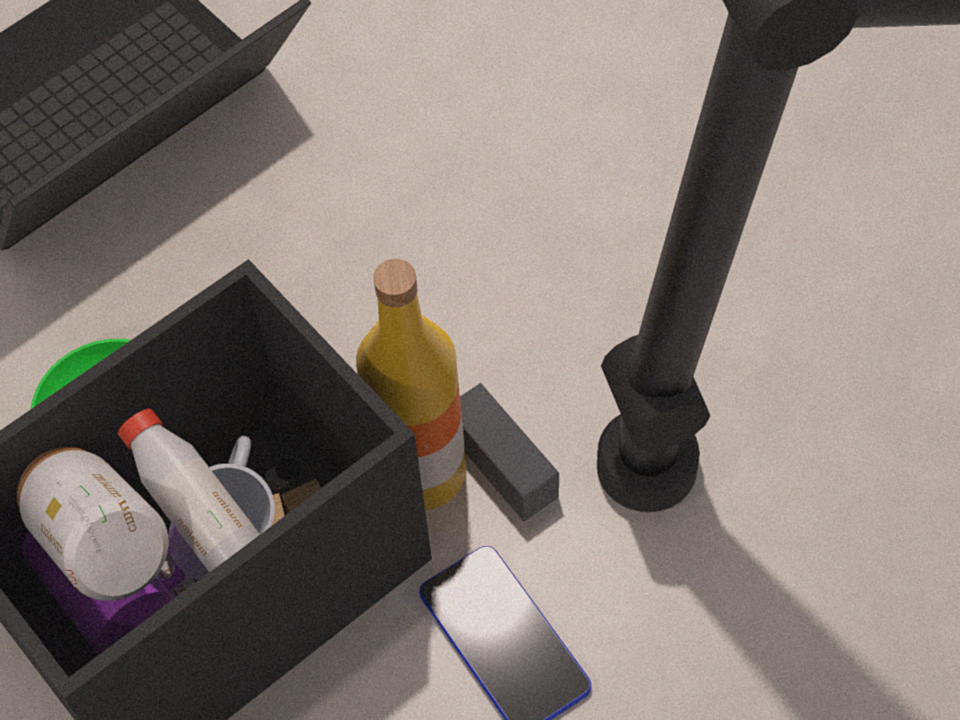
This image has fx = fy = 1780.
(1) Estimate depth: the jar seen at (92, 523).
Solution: 4.0 feet
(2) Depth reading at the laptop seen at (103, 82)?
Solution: 5.6 feet
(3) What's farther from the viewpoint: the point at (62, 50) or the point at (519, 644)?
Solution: the point at (62, 50)
